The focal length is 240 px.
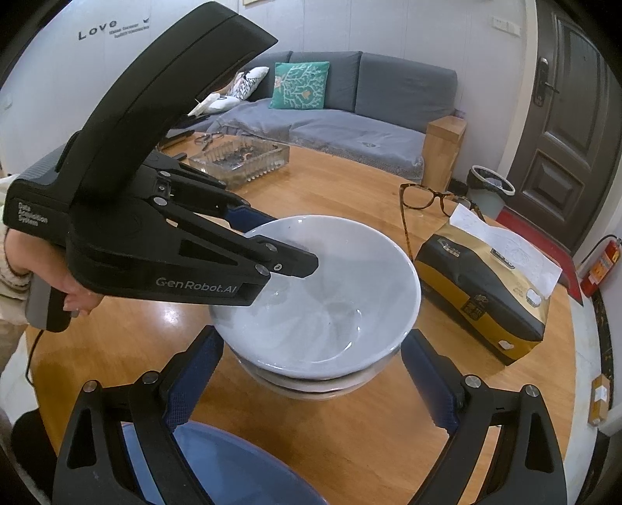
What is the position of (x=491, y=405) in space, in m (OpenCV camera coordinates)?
(0.062, 0.048, 0.053)

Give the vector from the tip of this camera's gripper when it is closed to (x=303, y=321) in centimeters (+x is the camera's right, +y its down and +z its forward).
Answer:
(-0.6, 0.0, 2.3)

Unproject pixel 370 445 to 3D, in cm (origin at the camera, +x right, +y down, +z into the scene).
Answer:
(4.6, 13.9, 14.1)

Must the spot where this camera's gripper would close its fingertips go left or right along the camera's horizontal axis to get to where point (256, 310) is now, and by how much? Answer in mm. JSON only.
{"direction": "left", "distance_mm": 33}

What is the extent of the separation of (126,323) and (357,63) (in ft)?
5.459

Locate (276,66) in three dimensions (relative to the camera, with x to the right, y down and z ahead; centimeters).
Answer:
(-24.2, -140.8, 124.8)

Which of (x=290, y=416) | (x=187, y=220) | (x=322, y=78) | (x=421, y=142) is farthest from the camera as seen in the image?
(x=322, y=78)

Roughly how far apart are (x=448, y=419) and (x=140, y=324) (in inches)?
10.65

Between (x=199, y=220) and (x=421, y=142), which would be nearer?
(x=199, y=220)

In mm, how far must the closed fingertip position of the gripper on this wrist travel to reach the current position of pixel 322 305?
36

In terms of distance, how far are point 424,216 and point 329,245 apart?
0.249 m

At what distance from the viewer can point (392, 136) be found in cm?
100.6

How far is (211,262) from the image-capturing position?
8.1 centimetres

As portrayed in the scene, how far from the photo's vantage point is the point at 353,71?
113.1 cm

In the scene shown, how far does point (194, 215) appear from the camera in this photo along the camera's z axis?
9.5 centimetres

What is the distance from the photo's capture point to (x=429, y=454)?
129 mm

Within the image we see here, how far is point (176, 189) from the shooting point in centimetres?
12.2

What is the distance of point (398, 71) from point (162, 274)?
1.553 metres

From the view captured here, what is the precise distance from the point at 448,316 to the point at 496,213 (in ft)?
3.885

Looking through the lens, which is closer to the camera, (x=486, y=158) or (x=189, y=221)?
(x=189, y=221)

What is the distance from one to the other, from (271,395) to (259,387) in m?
0.012

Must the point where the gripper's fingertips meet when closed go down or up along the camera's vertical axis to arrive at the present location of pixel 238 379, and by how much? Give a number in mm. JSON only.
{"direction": "down", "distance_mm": 60}

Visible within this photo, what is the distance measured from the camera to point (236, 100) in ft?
4.684

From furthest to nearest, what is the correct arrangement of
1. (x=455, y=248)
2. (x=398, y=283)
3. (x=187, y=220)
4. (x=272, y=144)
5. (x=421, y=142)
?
(x=421, y=142) → (x=272, y=144) → (x=455, y=248) → (x=398, y=283) → (x=187, y=220)

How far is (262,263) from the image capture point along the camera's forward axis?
11.3 centimetres

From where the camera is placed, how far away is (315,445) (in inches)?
5.61

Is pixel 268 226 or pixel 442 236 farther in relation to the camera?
pixel 442 236
